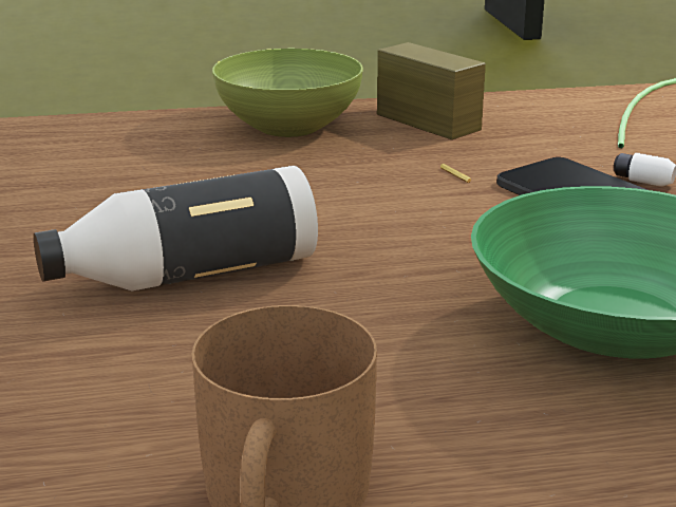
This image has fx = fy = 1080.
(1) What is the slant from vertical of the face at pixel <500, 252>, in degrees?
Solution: 36
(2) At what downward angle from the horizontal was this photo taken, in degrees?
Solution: 26
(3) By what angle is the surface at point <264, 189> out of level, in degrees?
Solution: 30
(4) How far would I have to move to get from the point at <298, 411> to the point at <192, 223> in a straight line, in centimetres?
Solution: 24
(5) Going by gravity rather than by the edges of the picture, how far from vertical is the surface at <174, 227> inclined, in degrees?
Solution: 32
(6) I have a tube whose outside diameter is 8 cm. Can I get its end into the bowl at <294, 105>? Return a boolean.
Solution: True
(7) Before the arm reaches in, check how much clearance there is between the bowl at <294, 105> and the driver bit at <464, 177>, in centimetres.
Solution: 11
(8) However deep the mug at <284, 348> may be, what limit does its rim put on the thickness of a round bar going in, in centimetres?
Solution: 8
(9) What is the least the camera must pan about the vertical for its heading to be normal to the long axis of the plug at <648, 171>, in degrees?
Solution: 31
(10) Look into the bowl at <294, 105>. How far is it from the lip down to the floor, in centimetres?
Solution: 5
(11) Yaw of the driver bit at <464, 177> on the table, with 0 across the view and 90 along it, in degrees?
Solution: 60
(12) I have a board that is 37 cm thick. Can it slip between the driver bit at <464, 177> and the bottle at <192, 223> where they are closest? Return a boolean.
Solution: False
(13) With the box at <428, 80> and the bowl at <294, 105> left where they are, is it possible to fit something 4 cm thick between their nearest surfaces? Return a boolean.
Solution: False
